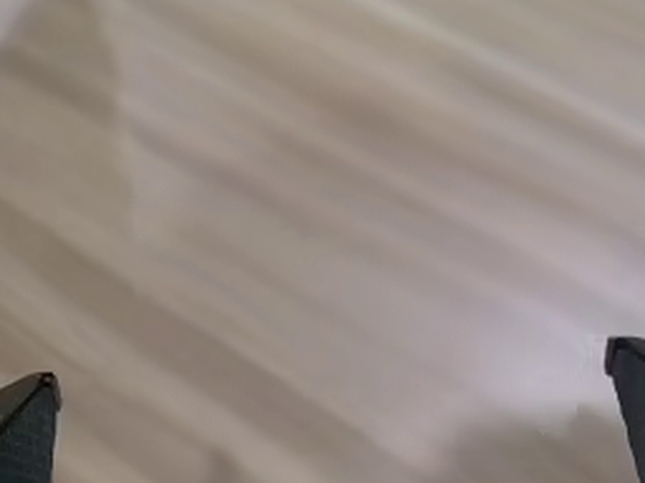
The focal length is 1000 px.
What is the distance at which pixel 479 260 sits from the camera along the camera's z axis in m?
0.22

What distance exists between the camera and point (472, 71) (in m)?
0.23

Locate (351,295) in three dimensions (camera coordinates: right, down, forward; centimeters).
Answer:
(0.6, 1.2, 22.1)

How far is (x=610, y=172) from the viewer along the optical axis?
0.707 feet

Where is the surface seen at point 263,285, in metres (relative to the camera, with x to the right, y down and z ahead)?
(-0.014, 0.010, 0.226)

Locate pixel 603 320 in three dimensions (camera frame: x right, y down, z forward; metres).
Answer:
(0.059, 0.017, 0.209)

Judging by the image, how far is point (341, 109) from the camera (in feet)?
0.76

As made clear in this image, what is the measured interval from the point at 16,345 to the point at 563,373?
0.13m

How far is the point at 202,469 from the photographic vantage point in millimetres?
219

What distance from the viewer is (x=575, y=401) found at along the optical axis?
20.7 centimetres

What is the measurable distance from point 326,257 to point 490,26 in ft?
0.21

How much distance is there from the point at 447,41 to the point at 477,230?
0.04m

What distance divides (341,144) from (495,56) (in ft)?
0.13

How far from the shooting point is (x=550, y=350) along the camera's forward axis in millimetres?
210

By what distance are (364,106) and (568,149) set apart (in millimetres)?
46

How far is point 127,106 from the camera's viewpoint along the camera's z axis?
0.24 meters

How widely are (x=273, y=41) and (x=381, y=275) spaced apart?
0.06m

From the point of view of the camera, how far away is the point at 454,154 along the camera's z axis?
0.22 m
